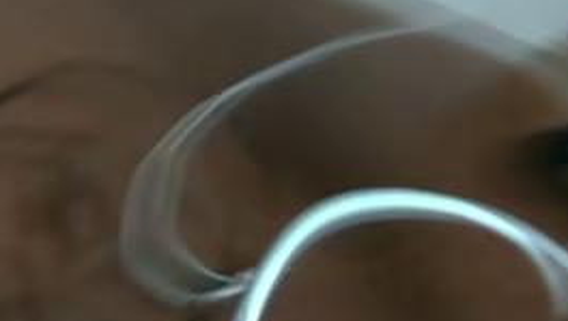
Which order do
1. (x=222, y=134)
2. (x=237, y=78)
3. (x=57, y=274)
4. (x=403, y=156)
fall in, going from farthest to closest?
(x=403, y=156) → (x=237, y=78) → (x=222, y=134) → (x=57, y=274)

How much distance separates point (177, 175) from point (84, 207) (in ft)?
0.259

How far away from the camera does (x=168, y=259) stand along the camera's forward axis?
443 mm

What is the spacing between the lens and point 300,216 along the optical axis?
21.45 inches

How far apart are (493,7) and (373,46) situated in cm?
26.4

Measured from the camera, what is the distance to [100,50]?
1.566 ft

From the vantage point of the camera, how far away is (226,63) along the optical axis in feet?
1.847

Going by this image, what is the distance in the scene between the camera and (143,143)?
0.469 meters

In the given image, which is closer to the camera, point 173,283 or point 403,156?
point 173,283

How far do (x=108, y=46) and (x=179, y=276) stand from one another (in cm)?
16.9

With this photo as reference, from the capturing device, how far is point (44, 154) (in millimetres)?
413

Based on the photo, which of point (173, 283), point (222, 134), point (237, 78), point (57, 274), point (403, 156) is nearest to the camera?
point (57, 274)

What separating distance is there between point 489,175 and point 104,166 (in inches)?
18.78

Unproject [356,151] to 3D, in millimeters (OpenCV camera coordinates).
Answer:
(62, -8, 628)

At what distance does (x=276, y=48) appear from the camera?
2.016ft

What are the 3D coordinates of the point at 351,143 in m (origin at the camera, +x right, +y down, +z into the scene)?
(0.059, -0.016, 0.629)

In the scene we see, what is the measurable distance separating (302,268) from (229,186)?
8.7 cm

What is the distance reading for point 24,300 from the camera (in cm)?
36.8

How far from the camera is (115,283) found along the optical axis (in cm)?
41.1

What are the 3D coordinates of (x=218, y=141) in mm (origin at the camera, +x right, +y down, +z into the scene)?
(-50, -15, 518)

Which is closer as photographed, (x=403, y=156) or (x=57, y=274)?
(x=57, y=274)

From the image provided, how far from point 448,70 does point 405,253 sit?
0.948 ft
